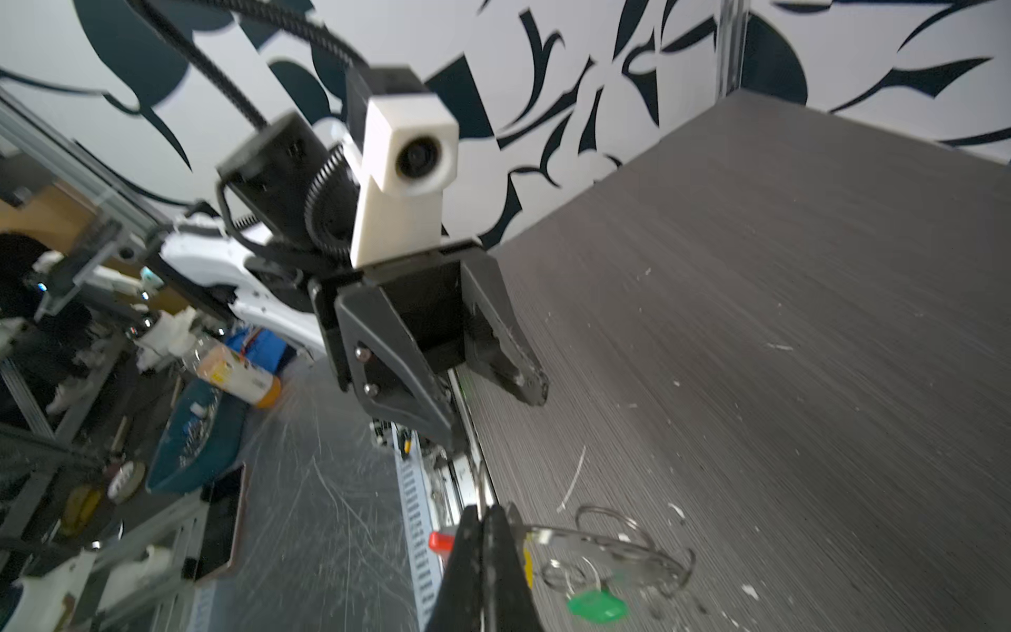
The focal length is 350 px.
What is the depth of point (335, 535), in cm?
50.4
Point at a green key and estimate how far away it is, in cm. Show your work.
Pixel: (598, 606)
Edge pixels: (567, 606), (626, 606)
Apparent size = 626 - 567 = 59 px
Real size ≈ 5.6 cm
Depth = focal length · real size / apparent size = 350 · 5.6 / 59 = 33.2 cm
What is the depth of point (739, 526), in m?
0.336
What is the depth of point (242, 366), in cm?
68.1
